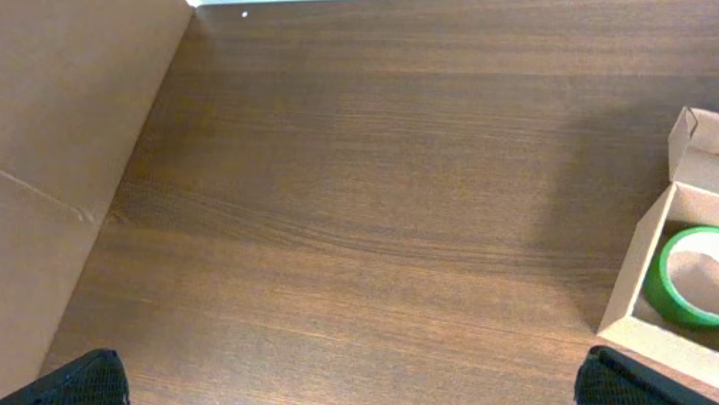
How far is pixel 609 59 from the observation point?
59.1 centimetres

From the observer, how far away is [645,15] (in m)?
0.607

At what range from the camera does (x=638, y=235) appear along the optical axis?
1.546ft

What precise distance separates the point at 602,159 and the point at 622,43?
0.175 meters

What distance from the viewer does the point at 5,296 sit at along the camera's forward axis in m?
0.547

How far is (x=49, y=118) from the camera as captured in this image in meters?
0.582

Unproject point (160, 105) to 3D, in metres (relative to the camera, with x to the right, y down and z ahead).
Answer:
(-0.320, -0.156, 0.747)

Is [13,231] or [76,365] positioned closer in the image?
[76,365]

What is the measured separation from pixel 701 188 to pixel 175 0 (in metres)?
0.789

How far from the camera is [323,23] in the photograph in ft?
2.422

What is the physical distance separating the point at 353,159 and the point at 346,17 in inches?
10.23

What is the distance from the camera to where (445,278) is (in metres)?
0.522

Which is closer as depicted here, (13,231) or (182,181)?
(13,231)

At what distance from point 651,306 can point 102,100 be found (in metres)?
0.731

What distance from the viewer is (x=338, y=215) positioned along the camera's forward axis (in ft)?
1.931

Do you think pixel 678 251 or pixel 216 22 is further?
pixel 216 22

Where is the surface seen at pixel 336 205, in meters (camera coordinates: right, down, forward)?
(-0.029, 0.004, 0.595)

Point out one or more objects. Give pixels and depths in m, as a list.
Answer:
- container (638, 279): 0.397 m
